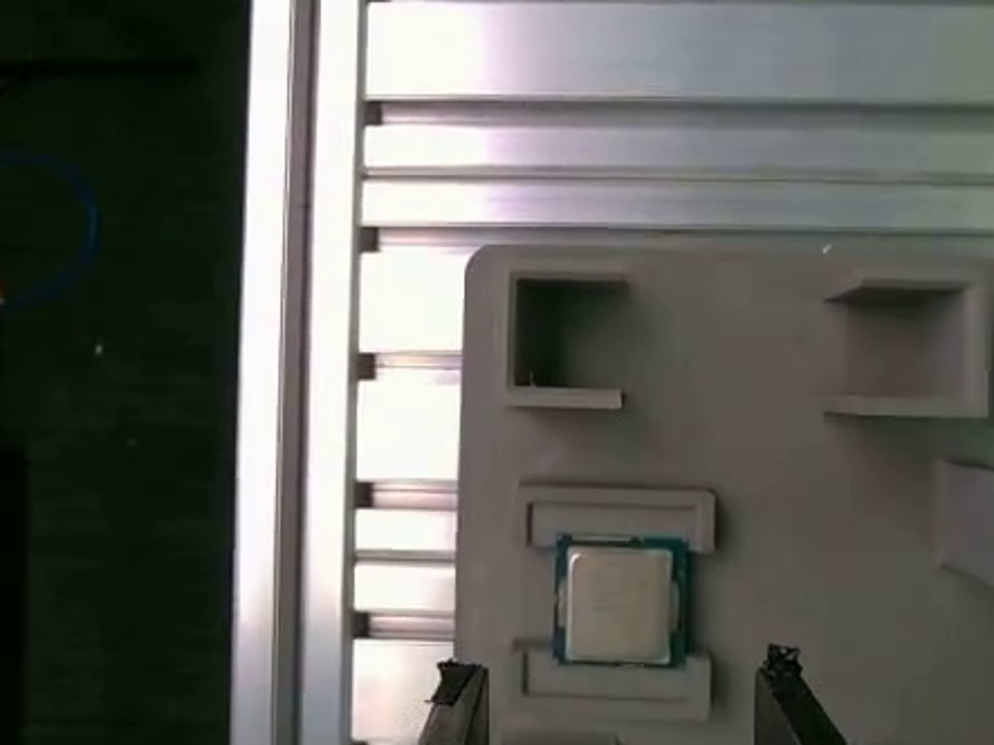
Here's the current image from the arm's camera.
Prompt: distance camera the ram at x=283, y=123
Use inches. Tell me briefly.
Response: This photo doesn't show any ram.

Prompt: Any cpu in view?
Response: Yes.

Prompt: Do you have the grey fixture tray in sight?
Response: Yes.

